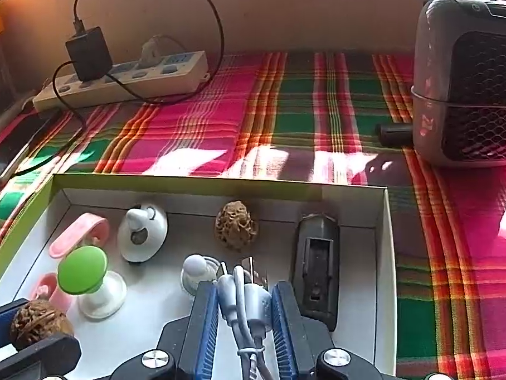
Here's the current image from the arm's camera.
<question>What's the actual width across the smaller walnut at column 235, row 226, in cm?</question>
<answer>2.6 cm</answer>
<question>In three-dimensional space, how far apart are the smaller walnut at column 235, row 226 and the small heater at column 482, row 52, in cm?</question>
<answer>19.2 cm</answer>
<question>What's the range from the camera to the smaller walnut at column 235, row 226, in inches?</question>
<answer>7.4 in</answer>
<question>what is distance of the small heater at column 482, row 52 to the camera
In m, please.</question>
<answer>0.161 m</answer>
